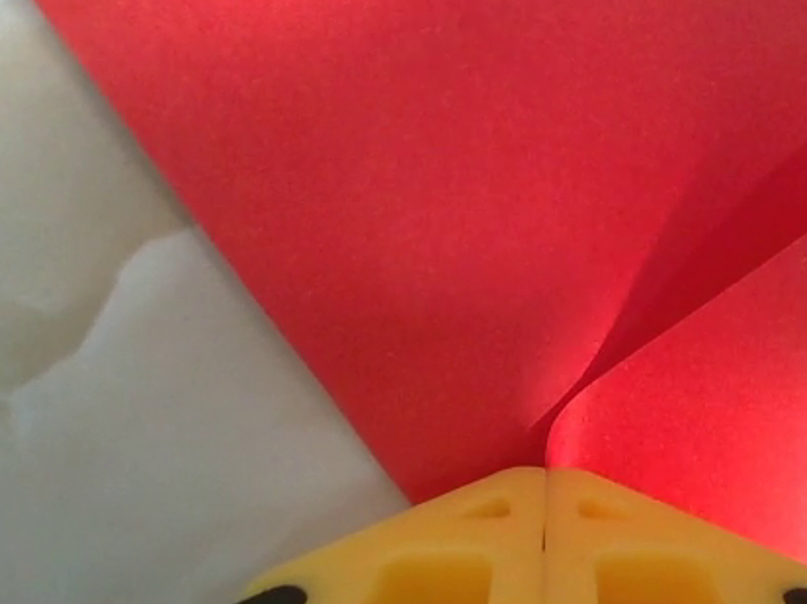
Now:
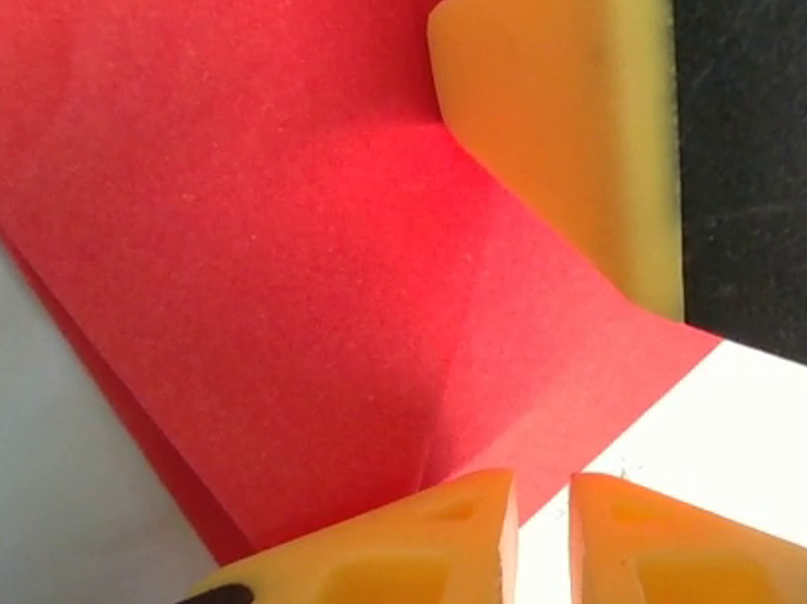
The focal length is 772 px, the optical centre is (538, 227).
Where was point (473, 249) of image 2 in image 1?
moved
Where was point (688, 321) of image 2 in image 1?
moved
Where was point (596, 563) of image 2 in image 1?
on the gripper
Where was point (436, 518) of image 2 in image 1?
on the gripper
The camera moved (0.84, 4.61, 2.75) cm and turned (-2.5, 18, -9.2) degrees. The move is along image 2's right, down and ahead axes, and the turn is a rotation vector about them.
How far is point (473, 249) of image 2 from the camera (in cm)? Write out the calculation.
Same point in image 1: it moved, so can't triangulate
Depth by eye ≈ 10.0 cm
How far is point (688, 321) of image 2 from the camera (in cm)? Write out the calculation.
Same point in image 1: it moved, so can't triangulate
Depth by eye ≈ 6.5 cm
